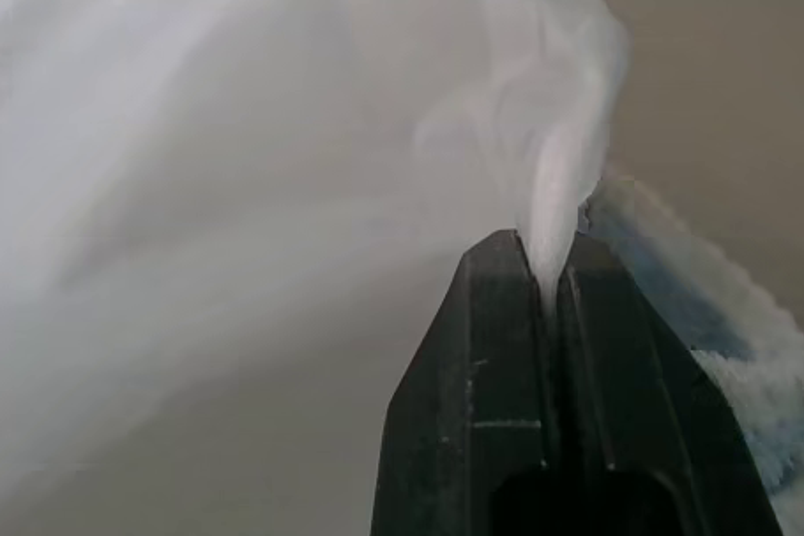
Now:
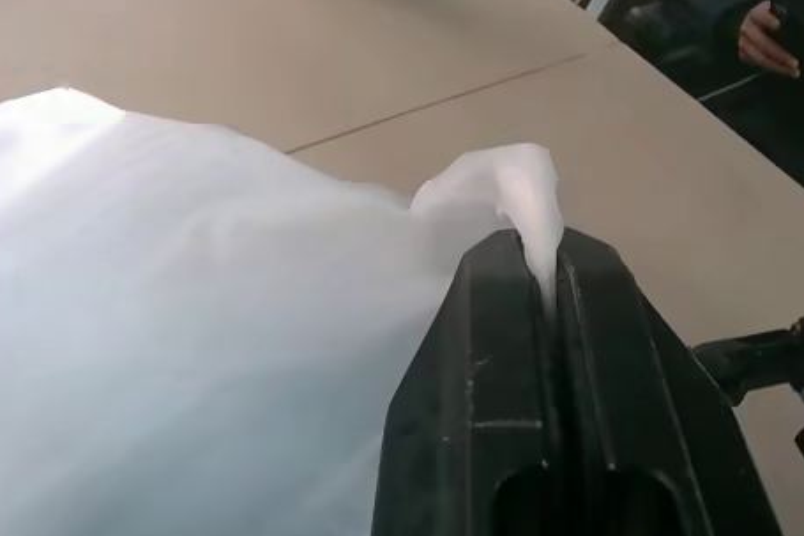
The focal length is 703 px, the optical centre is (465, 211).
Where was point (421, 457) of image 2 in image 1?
on the gripper
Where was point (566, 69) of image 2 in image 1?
out of view
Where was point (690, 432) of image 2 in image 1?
on the gripper
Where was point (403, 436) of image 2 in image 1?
on the gripper
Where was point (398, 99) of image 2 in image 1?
out of view
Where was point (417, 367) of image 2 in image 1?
on the gripper
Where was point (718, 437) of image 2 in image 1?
on the gripper
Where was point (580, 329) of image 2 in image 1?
on the gripper
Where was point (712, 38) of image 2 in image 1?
out of view
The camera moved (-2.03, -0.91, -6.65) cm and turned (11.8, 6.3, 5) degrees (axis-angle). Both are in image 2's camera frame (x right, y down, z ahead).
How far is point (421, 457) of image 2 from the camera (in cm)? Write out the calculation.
Match in image 1: it moves with the camera, so can't triangulate
Depth ≈ 5.8 cm
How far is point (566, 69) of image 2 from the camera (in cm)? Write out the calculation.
Match in image 1: out of view, so can't triangulate
Depth ≈ 54.9 cm
